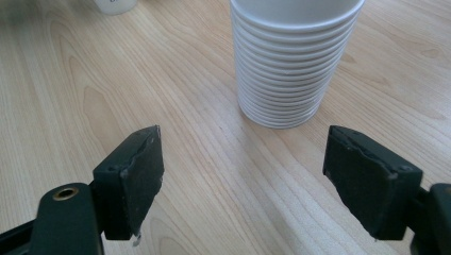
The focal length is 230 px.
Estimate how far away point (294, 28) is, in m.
0.11
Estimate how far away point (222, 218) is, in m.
0.16
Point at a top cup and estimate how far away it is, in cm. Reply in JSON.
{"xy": [282, 16], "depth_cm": 10.8}
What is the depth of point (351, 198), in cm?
8.0
